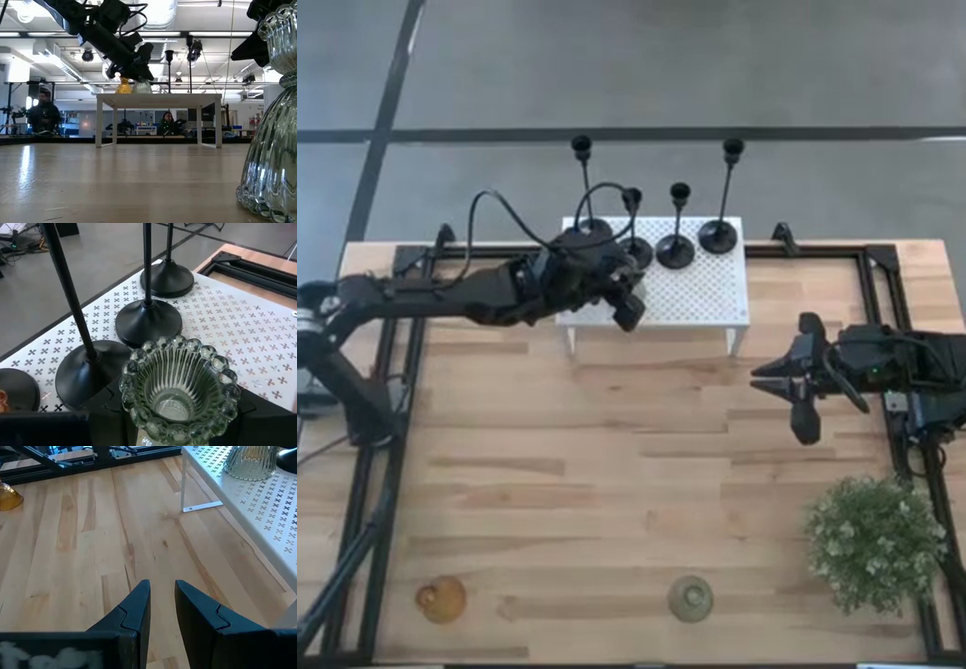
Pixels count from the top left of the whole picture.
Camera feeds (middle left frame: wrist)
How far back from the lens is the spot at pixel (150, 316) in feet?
0.6 ft
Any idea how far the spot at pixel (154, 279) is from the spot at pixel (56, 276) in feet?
7.1 ft
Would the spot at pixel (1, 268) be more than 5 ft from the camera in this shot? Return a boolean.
true
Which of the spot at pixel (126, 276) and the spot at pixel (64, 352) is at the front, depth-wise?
the spot at pixel (64, 352)
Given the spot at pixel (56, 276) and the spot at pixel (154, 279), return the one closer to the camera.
the spot at pixel (154, 279)
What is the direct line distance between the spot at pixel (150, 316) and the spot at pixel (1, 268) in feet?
8.9 ft
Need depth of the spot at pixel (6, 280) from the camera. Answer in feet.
6.7 ft
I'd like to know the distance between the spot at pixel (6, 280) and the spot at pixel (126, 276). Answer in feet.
4.0 ft
